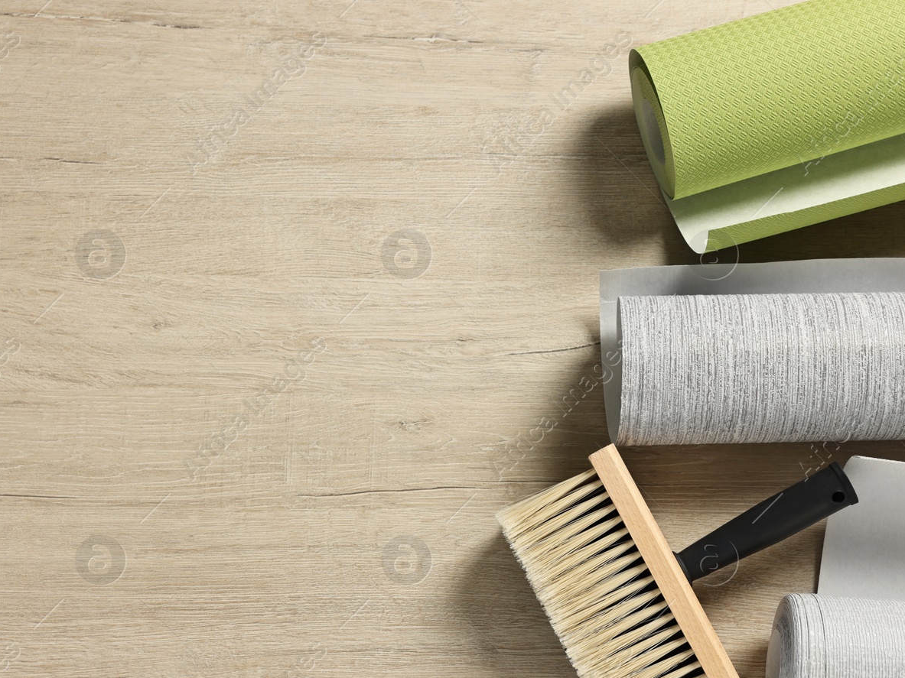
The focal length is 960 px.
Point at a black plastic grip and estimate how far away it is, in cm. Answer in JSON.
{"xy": [769, 522], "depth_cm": 50.5}
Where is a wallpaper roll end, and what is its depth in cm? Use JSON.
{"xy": [652, 124], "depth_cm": 54.1}
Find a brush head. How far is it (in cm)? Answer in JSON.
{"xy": [619, 607], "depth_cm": 50.7}
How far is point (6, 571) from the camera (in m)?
0.551
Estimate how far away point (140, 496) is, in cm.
55.2
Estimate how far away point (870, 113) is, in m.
0.500
